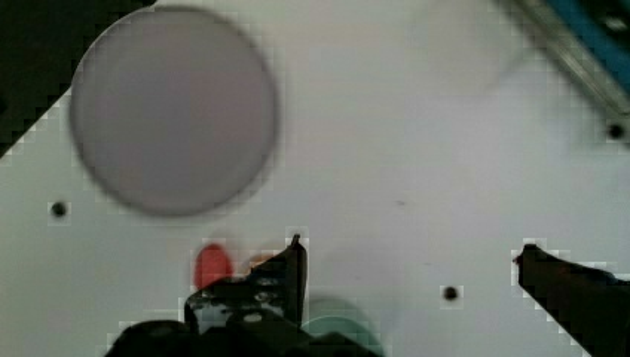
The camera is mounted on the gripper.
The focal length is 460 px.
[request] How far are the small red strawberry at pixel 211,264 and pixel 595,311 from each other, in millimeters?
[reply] Roughly 455 millimeters
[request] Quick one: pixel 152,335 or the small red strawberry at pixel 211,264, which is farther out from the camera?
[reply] The small red strawberry at pixel 211,264
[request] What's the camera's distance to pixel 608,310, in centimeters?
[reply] Roughly 12.0 centimeters
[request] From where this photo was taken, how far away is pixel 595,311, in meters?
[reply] Roughly 0.127 meters
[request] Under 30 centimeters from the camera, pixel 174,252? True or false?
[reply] False
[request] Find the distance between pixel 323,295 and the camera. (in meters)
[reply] Roughly 0.534 meters
